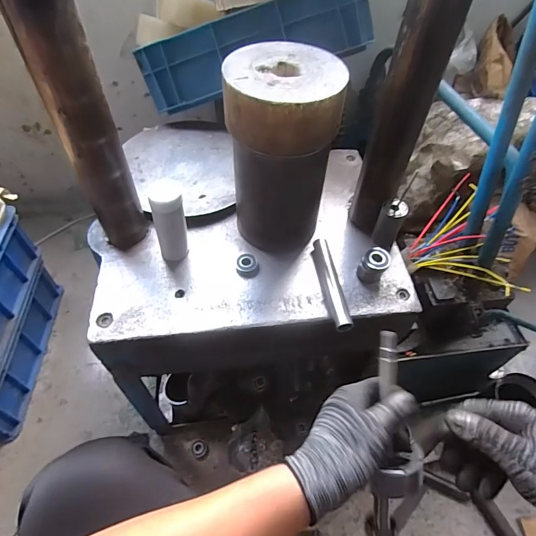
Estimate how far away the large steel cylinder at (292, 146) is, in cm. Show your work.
Opposite edges: (285, 41), (285, 250)
Physical span ≈ 29.4 cm
Apparent span = 250 − 41 = 209 px
Focal length ≈ 380 px
Depth = focal length × physical span ÷ apparent span = 380 × 29.4 ÷ 209 = 53.5 cm
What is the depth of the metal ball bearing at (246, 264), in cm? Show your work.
Opposite edges: (247, 253), (247, 278)
Physical span ≈ 3.8 cm
Apparent span = 278 − 253 = 25 px
Depth = focal length × physical span ÷ apparent span = 380 × 3.8 ÷ 25 = 57.8 cm
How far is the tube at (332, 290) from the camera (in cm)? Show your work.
Opposite edges: (315, 239), (344, 330)
Physical span ≈ 13.9 cm
Apparent span = √((344 − 315)² + (330 − 239)²) = 96 px
Depth = focal length × physical span ÷ apparent span = 380 × 13.9 ÷ 96 = 55.0 cm
